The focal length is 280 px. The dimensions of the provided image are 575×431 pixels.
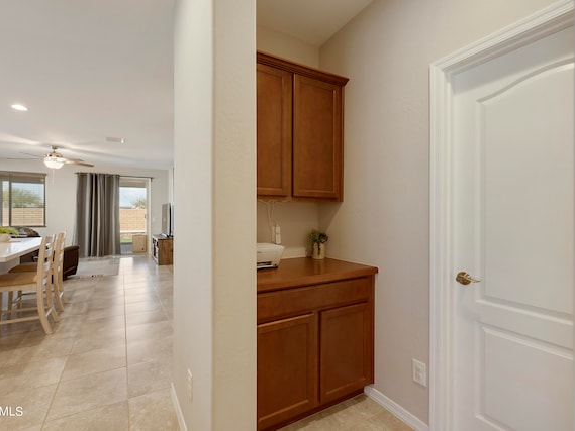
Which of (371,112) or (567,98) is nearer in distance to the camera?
(567,98)

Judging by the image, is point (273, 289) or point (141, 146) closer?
point (273, 289)

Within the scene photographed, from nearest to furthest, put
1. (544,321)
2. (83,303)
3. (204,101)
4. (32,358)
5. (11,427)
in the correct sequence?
(204,101) < (544,321) < (11,427) < (32,358) < (83,303)

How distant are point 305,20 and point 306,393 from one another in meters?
2.53

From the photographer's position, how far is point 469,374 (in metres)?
1.53

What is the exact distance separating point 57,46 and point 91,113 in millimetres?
1660

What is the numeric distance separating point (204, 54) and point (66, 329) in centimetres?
326

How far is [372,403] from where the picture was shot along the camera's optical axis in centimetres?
191

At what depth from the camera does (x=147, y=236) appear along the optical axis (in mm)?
8370

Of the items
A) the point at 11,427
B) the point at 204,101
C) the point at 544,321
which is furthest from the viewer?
the point at 11,427

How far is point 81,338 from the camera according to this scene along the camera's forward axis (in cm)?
268

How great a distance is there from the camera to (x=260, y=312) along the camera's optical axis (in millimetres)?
1476

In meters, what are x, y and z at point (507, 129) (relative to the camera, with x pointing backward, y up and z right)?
(-1.39, 0.41, 1.04)

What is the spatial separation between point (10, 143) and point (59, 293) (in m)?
3.78

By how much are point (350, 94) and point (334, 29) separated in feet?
1.83

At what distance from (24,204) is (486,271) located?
30.5 ft

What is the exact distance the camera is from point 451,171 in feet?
5.15

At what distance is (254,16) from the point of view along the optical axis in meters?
1.06

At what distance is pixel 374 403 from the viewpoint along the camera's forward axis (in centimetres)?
191

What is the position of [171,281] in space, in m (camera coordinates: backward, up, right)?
(-5.06, -1.20, -2.14)

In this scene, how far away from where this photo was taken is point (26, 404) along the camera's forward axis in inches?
68.7

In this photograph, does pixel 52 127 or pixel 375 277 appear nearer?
pixel 375 277

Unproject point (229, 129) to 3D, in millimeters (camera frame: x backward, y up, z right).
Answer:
(-1018, 313, -212)
